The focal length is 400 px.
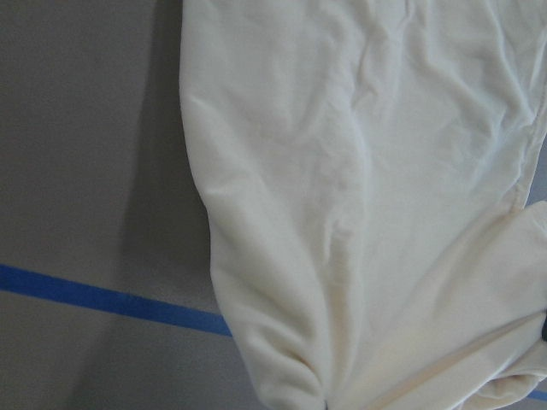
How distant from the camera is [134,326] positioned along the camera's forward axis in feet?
0.603

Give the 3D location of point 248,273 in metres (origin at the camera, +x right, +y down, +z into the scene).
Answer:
(-0.012, 0.031, 0.183)

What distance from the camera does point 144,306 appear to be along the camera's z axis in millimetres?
184

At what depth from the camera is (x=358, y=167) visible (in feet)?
0.716

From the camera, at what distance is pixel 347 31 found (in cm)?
20.3

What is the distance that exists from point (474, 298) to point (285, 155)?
0.626 ft

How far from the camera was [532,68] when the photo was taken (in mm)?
280

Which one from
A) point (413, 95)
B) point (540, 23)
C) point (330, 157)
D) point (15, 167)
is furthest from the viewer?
point (540, 23)

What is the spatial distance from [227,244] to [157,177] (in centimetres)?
4.4

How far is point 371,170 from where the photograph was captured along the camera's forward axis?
0.232m

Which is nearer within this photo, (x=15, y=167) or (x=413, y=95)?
(x=15, y=167)

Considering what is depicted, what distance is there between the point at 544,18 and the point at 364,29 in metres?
0.169

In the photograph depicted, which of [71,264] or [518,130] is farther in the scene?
[518,130]

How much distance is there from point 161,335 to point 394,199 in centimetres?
15.6

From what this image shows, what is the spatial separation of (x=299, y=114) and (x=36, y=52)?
11.3 centimetres

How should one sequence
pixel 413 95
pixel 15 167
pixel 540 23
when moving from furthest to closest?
pixel 540 23 → pixel 413 95 → pixel 15 167

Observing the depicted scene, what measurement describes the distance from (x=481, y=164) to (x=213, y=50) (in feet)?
0.694

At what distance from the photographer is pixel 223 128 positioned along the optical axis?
180mm

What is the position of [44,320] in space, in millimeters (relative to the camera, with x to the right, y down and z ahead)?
(-95, 47, 164)

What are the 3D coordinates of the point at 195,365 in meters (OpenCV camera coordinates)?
(-0.040, 0.081, 0.205)

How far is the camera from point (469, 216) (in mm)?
296

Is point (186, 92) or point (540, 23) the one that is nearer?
point (186, 92)

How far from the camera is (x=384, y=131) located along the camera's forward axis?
0.766 ft
